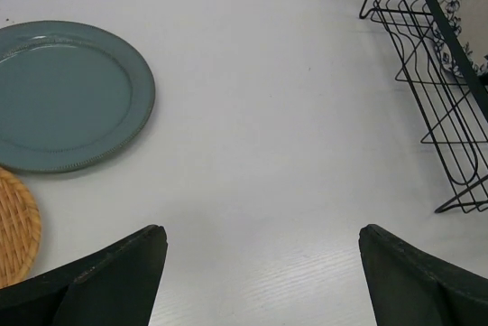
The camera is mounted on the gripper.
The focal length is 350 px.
The forward distance from the fingertips along the gripper's axis to the orange woven plate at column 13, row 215 is 12 cm.
The orange woven plate is positioned to the gripper's left.
